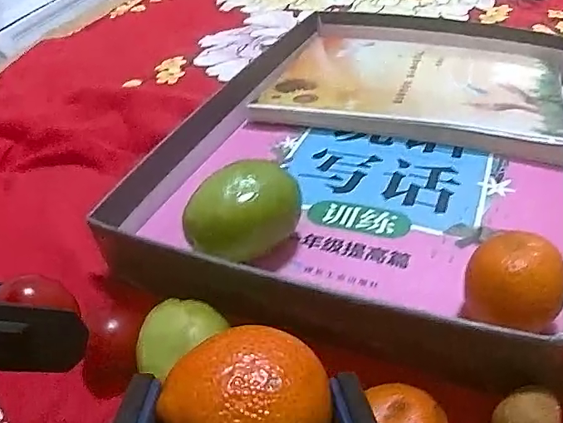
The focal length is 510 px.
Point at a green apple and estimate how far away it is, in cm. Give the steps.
Pixel: (177, 324)
Edges: (137, 362), (207, 304)
Span in the image = √((207 - 137)² + (362 - 304)²) = 91 px
Real span ≈ 3.5 cm
Distance = focal length × real span / span in the image = 510 × 3.5 / 91 = 19.6 cm
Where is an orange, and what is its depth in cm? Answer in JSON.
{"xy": [246, 402], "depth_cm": 10.3}
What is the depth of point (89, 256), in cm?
25.9
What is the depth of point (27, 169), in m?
0.379
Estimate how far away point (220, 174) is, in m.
0.227
